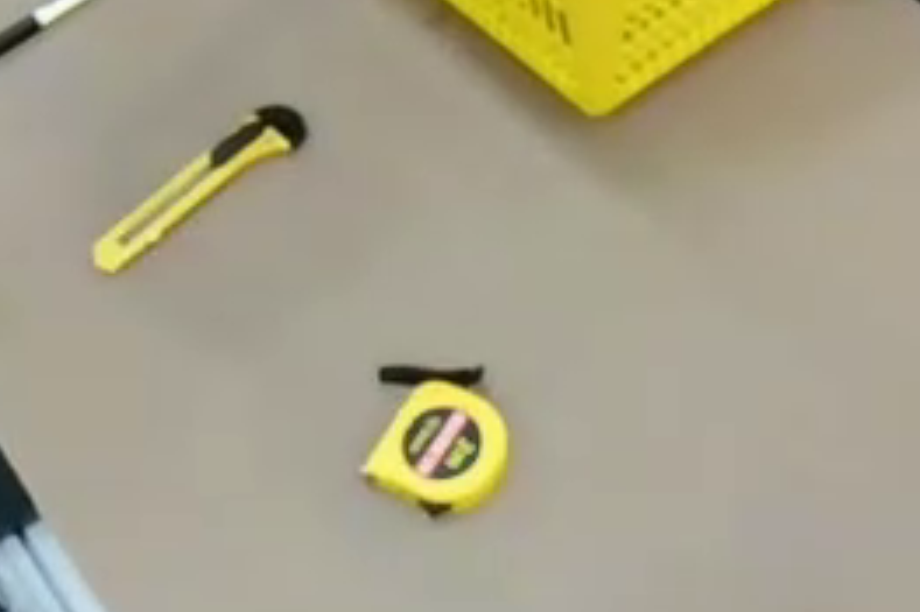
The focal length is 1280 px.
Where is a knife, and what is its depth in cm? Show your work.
Location: (201, 187)
Edges: (93, 257), (300, 114)
Apparent size = sqrt((300 - 93)^2 + (257 - 114)^2) = 252 px
Actual size: about 14.9 cm
Depth = focal length * actual size / apparent size = 1280 * 14.9 / 252 = 75.7 cm
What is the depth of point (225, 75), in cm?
77.6
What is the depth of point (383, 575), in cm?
62.8
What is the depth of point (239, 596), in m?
0.642
